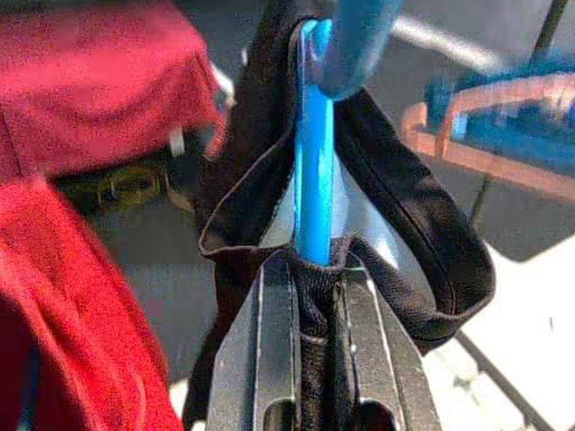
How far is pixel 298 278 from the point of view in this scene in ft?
0.29

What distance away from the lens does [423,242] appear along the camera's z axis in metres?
0.14

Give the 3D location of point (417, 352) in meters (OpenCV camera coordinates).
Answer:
(0.021, 0.023, 0.075)

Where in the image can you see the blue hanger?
(315, 188)

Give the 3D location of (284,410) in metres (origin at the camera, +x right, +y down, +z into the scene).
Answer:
(-0.001, 0.028, 0.066)

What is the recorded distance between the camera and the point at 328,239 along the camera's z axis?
0.304 feet

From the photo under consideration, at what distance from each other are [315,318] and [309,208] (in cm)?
2.2

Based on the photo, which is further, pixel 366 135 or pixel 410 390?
pixel 366 135

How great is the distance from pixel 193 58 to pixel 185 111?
0.402ft

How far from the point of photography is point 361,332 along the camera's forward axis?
7.7cm

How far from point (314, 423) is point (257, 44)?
0.10 m

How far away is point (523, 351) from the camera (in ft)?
3.33

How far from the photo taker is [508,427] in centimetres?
91.4

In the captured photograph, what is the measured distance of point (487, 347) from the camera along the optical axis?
1.02m

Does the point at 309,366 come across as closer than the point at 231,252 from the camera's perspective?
Yes

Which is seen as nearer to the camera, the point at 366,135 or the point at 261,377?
the point at 261,377

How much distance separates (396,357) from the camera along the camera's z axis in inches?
2.90

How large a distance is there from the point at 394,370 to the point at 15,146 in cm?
111.0
